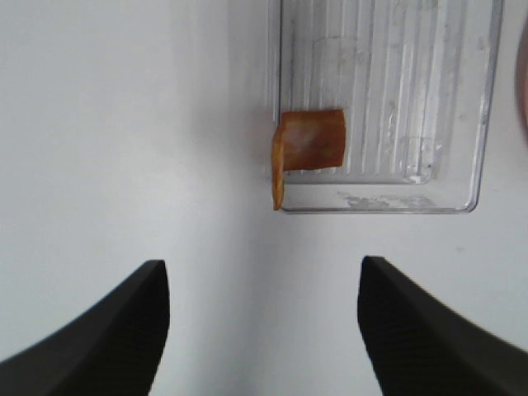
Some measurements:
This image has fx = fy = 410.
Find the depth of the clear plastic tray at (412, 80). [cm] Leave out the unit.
29.3
